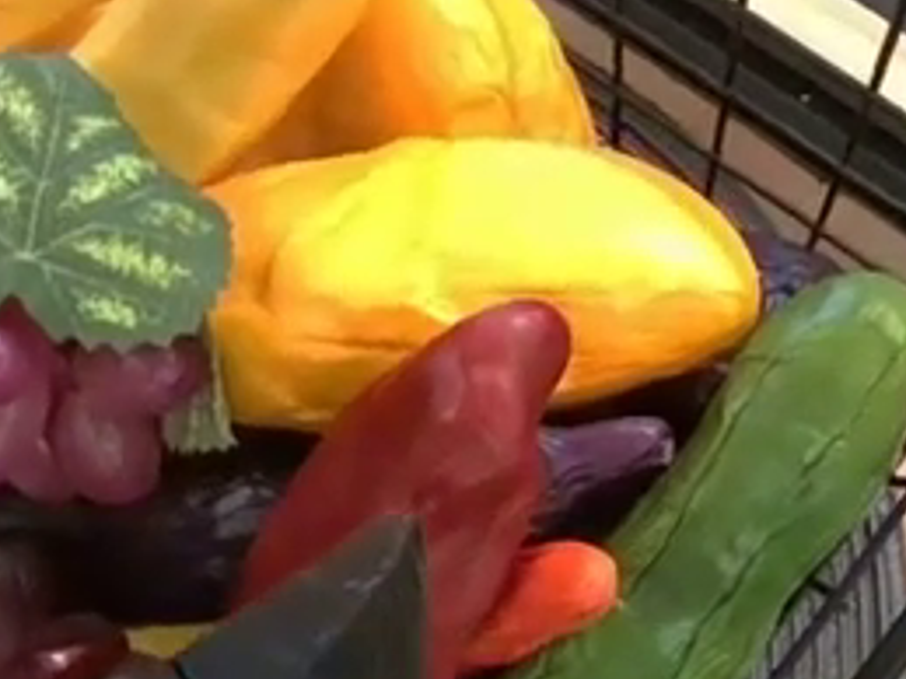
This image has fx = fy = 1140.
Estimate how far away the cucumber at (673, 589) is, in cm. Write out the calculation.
Actual size ≈ 3.4 cm
Opposite edges: (611, 544), (761, 653)
Apparent size = √((761 − 611)² + (653 − 544)²) = 185 px
Depth = focal length × actual size ÷ apparent size = 1140 × 3.4 ÷ 185 = 21.0 cm
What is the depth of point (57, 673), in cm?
17.9
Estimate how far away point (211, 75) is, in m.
0.202
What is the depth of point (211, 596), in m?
0.213
